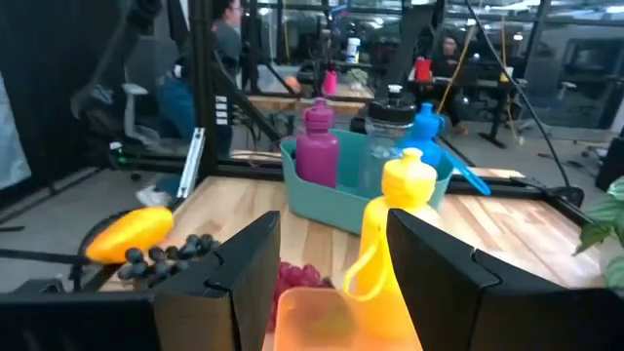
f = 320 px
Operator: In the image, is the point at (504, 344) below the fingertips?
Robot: yes
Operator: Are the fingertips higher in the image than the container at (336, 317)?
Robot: yes
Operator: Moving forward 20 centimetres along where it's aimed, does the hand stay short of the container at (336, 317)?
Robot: no
